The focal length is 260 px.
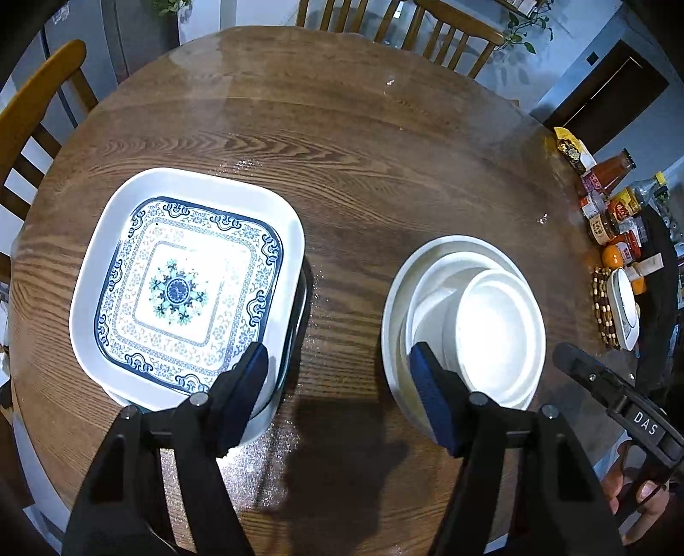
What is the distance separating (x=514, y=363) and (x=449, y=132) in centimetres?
31.3

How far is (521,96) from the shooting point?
0.985 m

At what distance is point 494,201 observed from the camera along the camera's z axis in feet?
0.923

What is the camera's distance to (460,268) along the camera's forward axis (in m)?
0.161

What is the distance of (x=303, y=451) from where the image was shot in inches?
6.02

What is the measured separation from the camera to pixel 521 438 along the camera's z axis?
0.198ft

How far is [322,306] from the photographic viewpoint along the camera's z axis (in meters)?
0.189

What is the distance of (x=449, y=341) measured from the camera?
5.01 inches

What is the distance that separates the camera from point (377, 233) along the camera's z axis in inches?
8.68

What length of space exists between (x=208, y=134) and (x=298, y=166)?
0.354 feet

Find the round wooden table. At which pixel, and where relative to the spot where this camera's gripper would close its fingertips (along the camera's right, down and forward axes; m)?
(364, 150), offset (0.021, -0.170, 0.120)

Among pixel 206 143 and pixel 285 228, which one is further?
pixel 206 143

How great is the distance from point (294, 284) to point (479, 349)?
117 mm

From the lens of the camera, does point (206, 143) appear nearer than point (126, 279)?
No

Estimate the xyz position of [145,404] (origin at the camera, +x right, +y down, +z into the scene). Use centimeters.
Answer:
(-11.9, 7.5, 11.1)

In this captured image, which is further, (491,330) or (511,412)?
(491,330)

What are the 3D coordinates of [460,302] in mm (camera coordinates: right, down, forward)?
(61, 12, 128)

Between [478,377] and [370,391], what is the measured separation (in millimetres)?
78
